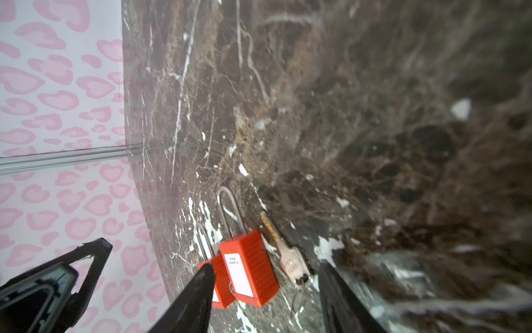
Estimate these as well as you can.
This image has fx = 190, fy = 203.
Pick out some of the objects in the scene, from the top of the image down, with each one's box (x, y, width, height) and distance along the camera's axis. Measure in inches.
red safety padlock: [217, 186, 62, 121]; 5.1 in
red safety padlock: [195, 223, 41, 86]; 7.3 in

